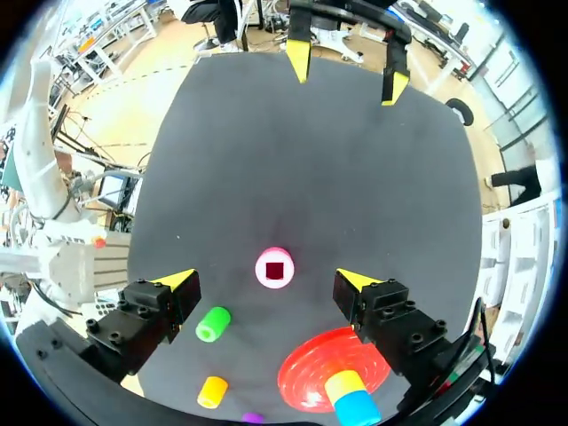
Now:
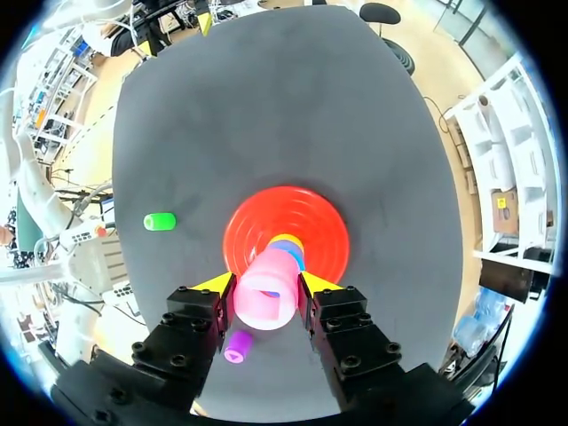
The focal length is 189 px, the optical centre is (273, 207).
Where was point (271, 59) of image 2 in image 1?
[408, 162]
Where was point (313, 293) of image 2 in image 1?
on the gripper
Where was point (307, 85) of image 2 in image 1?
[428, 222]
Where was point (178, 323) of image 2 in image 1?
on the gripper
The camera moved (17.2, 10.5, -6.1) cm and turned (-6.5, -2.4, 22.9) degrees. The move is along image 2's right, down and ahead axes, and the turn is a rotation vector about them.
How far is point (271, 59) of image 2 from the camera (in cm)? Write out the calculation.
In image 1: (408, 162)
Lens distortion: too large to triangulate
Depth ≈ 26.7 cm
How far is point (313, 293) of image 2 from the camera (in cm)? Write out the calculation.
In image 1: it moves with the camera, so can't triangulate
Depth ≈ 9.5 cm
